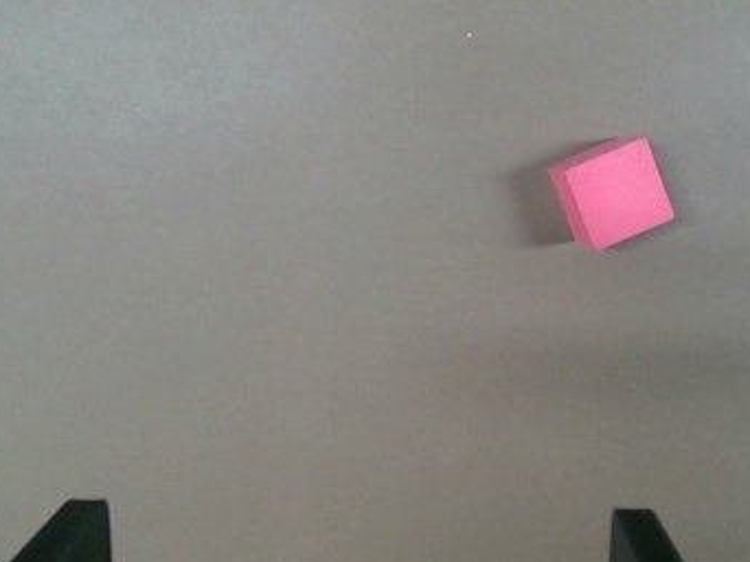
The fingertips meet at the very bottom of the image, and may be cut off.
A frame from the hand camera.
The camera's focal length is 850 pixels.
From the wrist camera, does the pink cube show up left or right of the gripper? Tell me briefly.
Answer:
From what I can see, right.
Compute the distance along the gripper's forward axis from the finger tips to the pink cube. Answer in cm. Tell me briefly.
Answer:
Looks like 41.4 cm.
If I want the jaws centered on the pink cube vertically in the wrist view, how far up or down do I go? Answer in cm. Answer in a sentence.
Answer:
I'd say 5.4 cm up.
